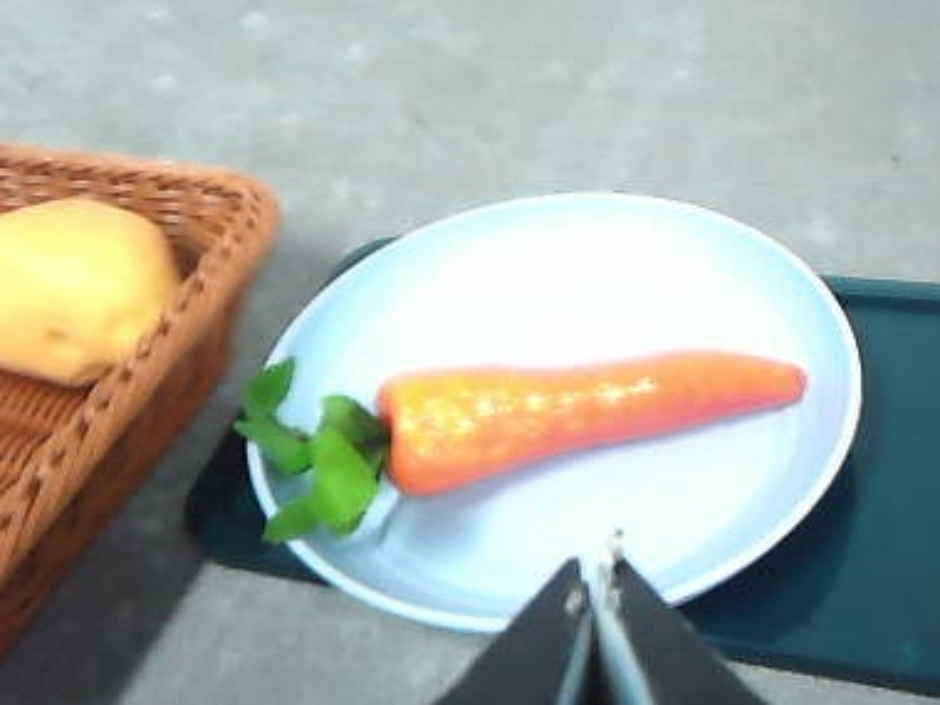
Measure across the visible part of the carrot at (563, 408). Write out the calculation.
Real size ≈ 13.1 cm
Opposite edges: (393, 439), (794, 367)
Size in the image = sqrt((794 - 393)^2 + (439 - 367)^2) = 407 px
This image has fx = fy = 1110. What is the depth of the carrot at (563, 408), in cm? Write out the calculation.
Distance = focal length * real size / size in the image = 1110 * 13.1 / 407 = 35.7 cm
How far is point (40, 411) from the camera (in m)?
0.409
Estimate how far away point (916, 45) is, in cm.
54.8
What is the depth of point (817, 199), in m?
0.469
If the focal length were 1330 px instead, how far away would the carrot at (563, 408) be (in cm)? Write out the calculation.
Distance = focal length * real size / size in the image = 1330 * 13.1 / 407 = 42.8 cm
